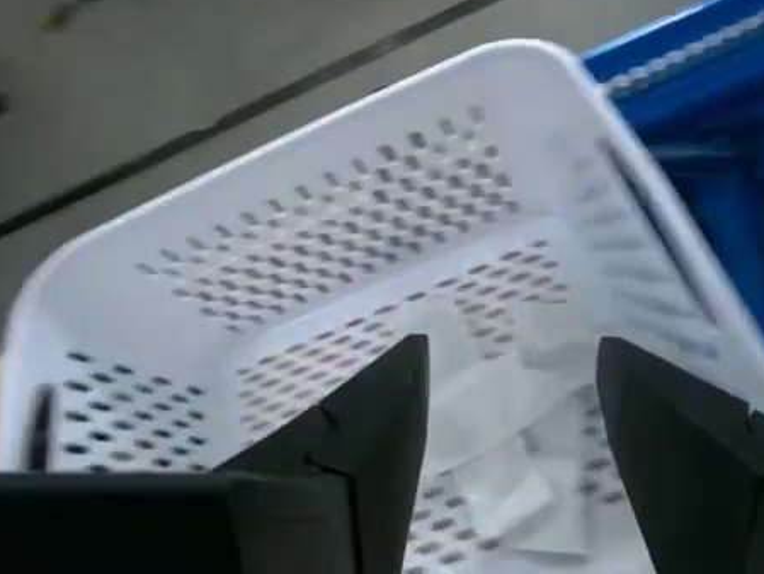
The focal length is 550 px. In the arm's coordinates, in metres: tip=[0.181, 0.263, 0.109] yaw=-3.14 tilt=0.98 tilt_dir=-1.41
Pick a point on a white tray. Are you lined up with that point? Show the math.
White tray: at (288, 268)
Going straight down, the gripper lands at: (557, 486)
Offset right in the image ≈ -0.096 m
Offset up in the image ≈ 0.080 m
Image right, in the arm's axes = (cos(yaw), sin(yaw)) = (cos(-3.14), sin(-3.14)) = (-1.000, -0.002)
Image up, in the arm's axes = (-sin(yaw), cos(yaw)) = (0.002, -1.000)
Move = offset right · image right + offset up · image up = -0.096 · (-1.000, -0.002) + 0.080 · (0.002, -1.000) = (0.096, -0.080) m
New position = tip + move = (0.181, 0.263) + (0.096, -0.080) = (0.277, 0.183) m
Distance to move = √(0.096² + (-0.080)²) = 0.125 m
Lined up (within 0.02 m)? 0.125 ≥ 0.02, so no
